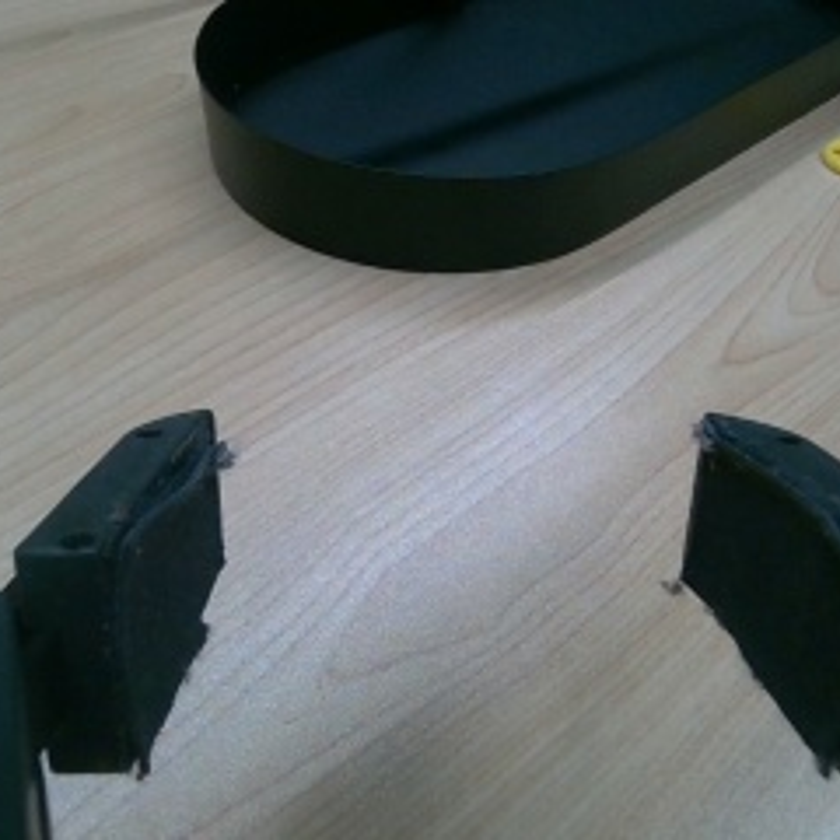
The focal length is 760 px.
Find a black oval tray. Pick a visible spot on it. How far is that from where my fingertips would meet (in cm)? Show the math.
Where the fingertips would meet: pixel (446, 470), depth ≈ 11.4 cm
Black oval tray: pixel (446, 134), depth ≈ 26.5 cm
Ahead = object depth − fingertip depth = 26.5 − 11.4 = 15.1 cm
Right of the fingertips ≈ 1.3 cm
Down from the fingertips ≈ -10.7 cm
Total distance = √(ahead² + right² + down²) = √(15.1² + 1.3² + (-10.7)²) = 18.6 cm
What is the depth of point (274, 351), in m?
0.198
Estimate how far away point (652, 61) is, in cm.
30.3
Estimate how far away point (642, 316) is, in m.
0.209
